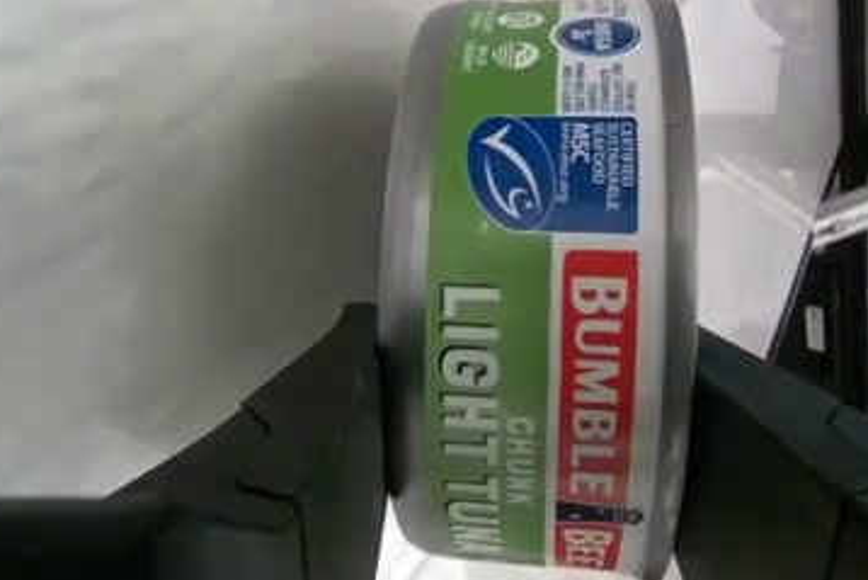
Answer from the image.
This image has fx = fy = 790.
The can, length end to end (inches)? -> About 2.7 inches.
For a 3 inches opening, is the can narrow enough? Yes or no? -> Yes.
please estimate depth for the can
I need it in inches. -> About 3.1 inches.
